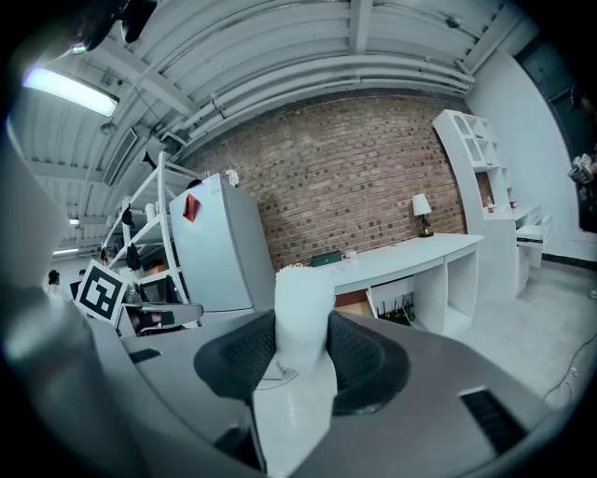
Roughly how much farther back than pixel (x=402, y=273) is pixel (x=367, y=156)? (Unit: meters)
0.584 m
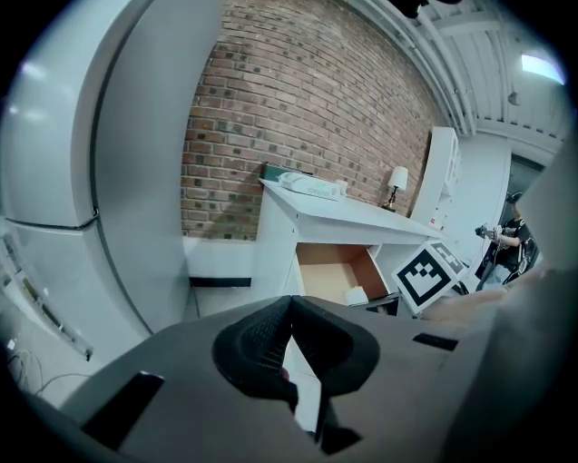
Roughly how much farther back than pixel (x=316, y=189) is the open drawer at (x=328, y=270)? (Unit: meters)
0.113 m
